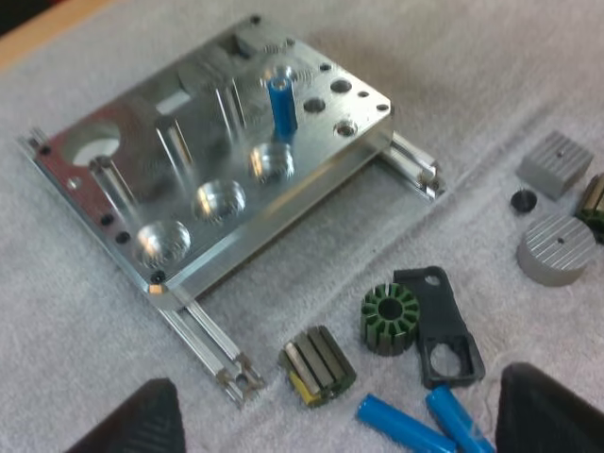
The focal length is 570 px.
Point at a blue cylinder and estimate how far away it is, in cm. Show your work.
Position in the image: (445, 408)
Edges: (447, 433), (469, 417)
Span in pixels = sqrt((469 - 447)^2 + (433 - 417)^2) = 27 px
Physical span: about 1.8 cm
Depth = focal length * physical span / span in pixels = 570 * 1.8 / 27 = 38.0 cm
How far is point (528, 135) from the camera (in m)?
0.515
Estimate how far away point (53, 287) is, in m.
0.468
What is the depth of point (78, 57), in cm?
61.7
